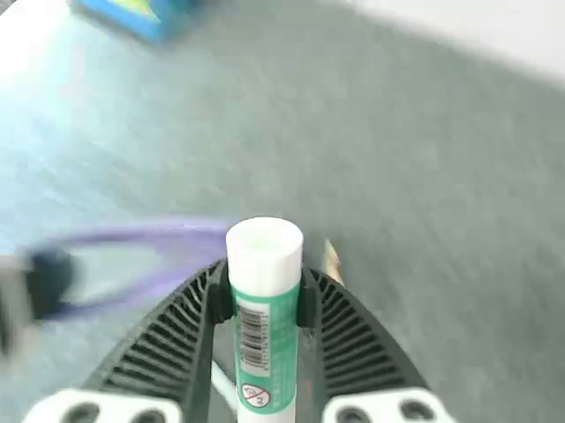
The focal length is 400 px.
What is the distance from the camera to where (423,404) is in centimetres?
7.5

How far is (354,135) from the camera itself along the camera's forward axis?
1.396ft

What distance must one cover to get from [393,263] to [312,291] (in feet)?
0.868

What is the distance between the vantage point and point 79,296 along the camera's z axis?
38.8 centimetres

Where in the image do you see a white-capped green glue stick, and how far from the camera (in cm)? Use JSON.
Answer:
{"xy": [262, 304], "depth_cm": 11.3}

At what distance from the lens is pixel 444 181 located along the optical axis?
1.282ft

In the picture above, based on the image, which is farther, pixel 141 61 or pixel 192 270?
pixel 141 61

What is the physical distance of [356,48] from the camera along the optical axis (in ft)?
1.549

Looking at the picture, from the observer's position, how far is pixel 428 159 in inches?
15.88

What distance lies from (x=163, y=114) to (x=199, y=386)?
434mm

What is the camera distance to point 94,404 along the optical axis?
2.80 inches

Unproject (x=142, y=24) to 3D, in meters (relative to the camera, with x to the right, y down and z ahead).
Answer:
(-0.191, -0.241, 0.514)

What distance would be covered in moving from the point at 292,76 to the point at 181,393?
435 mm

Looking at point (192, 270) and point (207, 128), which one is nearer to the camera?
point (192, 270)

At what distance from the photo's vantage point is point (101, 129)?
471mm

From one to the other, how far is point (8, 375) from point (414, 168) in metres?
0.431

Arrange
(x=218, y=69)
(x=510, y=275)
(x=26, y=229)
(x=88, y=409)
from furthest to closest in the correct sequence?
(x=218, y=69) > (x=26, y=229) > (x=510, y=275) > (x=88, y=409)

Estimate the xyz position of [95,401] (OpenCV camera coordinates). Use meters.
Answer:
(-0.035, 0.034, 0.072)
